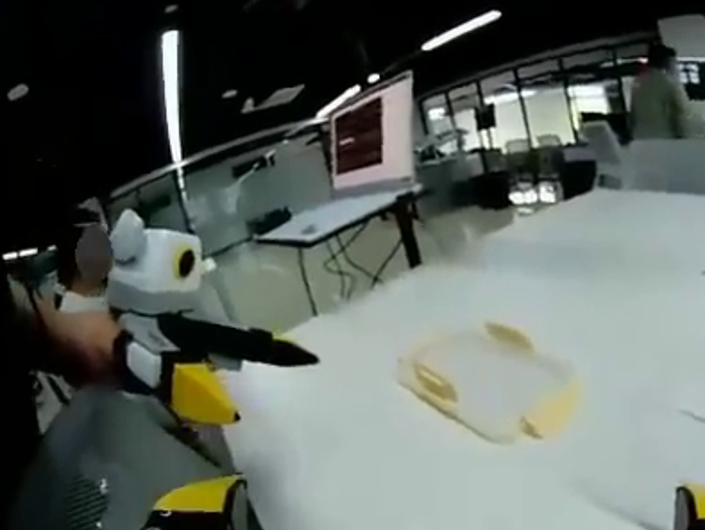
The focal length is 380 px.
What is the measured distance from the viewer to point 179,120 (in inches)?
187.44

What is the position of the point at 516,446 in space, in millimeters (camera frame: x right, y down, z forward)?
(118, 135, 240)

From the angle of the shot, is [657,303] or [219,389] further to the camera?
[657,303]

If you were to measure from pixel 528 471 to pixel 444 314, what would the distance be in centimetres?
29.9

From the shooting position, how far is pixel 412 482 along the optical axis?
0.247 m

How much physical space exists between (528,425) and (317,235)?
1.534 ft

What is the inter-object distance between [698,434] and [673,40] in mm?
5467

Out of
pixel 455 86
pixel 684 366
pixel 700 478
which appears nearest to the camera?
pixel 700 478

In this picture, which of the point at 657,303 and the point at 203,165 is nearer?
the point at 657,303

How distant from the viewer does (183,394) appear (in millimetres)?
220

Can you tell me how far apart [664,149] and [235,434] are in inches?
58.06

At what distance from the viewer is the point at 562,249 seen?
0.601 metres

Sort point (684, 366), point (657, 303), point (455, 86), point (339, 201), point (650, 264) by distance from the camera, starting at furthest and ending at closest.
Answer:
point (455, 86) → point (339, 201) → point (650, 264) → point (657, 303) → point (684, 366)

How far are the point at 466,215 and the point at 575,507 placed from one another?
190.74 inches

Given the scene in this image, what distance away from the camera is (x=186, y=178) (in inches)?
221.53

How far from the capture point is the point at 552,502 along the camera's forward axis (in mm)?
182

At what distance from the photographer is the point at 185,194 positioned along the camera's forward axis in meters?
5.594

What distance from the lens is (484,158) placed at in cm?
495.1

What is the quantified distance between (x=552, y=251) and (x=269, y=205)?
17.186 ft

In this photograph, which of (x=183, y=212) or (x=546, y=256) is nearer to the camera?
(x=546, y=256)

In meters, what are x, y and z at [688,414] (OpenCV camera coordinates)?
(0.247, 0.107, 0.186)

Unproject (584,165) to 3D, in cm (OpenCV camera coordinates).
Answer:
(261.3, -128.0, 378.4)

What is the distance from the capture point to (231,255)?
4.974m
